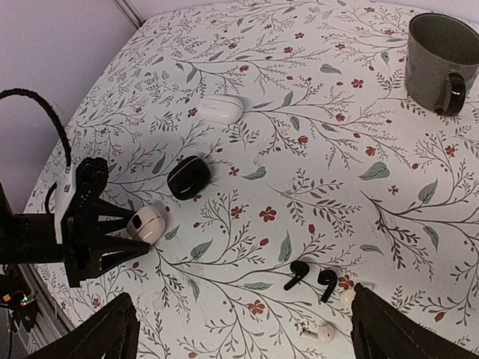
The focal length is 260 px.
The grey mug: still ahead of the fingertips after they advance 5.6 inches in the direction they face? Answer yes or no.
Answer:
Yes
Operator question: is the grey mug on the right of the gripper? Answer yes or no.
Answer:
Yes
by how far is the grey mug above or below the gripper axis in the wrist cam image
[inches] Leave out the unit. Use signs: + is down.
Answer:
-5.6
